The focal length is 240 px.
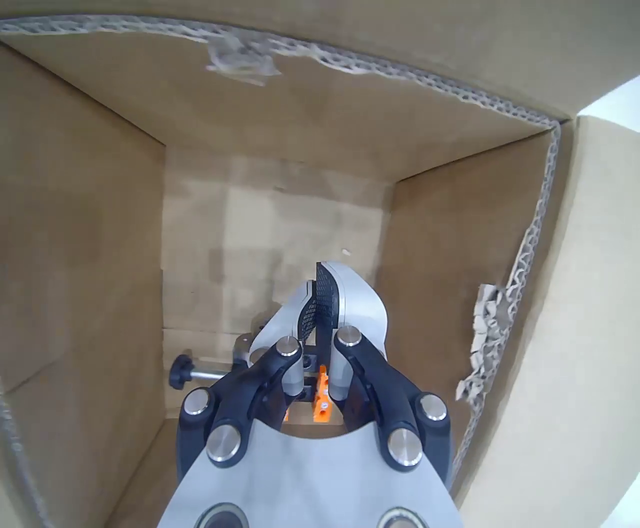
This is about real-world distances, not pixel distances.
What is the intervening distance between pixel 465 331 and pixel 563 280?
0.169 feet

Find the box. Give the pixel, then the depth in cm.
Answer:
(90,225), 14.0 cm

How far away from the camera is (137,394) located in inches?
8.37

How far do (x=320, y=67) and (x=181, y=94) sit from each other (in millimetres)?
74

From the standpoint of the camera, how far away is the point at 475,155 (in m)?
0.138

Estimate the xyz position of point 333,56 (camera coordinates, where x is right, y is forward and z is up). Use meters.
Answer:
(0.007, 0.081, 0.073)

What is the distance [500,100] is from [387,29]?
5.5 cm

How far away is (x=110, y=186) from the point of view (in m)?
0.150

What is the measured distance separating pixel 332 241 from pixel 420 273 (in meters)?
0.098

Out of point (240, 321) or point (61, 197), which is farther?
point (240, 321)

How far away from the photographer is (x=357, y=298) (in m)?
0.104

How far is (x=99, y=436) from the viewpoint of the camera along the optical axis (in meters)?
0.168

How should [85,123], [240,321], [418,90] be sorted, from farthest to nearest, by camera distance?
[240,321] > [85,123] > [418,90]

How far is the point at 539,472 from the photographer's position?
120mm

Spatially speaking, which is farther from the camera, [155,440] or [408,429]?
[155,440]

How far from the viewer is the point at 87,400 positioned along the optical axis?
154mm

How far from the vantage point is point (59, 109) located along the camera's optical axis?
0.104 meters

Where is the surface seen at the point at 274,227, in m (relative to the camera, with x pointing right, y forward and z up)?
(-0.040, 0.240, 0.036)
